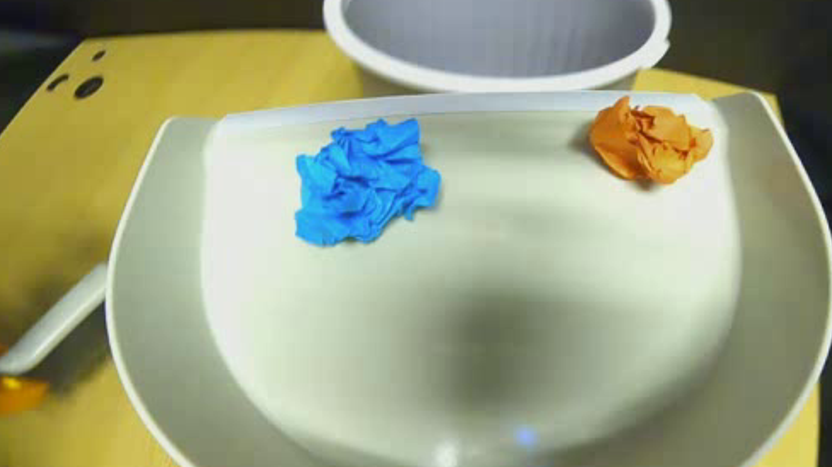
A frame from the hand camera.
Comparing the crumpled blue paper ball near (365,179) with the garbage bin, the nearer to the camera is the crumpled blue paper ball.
From the grey dustpan near (473,363) to the crumpled orange paper ball near (650,138) it is 98 mm.
A gripper closing on the crumpled blue paper ball near (365,179) needs an opening of about 46 mm.
Comparing the crumpled orange paper ball near (650,138) with the broom, the nearer to the camera is the crumpled orange paper ball.
